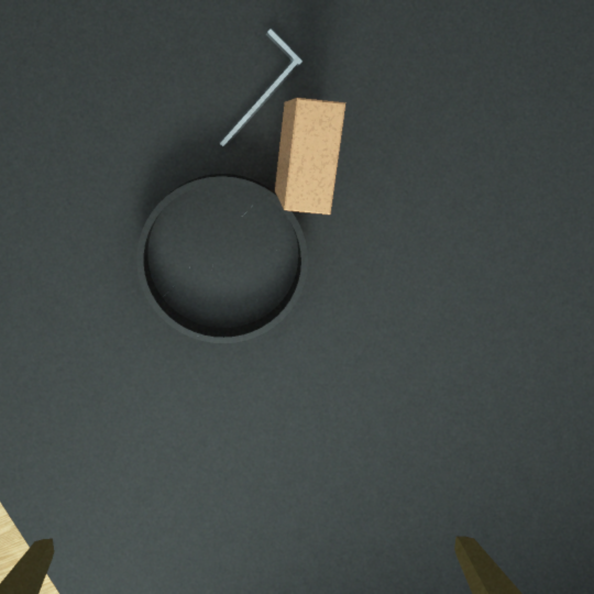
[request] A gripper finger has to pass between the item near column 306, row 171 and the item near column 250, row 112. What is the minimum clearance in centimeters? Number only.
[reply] 0.9
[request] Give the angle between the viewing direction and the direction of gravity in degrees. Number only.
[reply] 18
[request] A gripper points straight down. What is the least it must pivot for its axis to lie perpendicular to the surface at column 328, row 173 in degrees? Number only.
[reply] 1
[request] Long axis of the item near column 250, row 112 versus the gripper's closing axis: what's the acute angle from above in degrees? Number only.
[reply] 46
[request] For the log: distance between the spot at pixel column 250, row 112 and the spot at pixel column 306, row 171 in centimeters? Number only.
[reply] 9.0
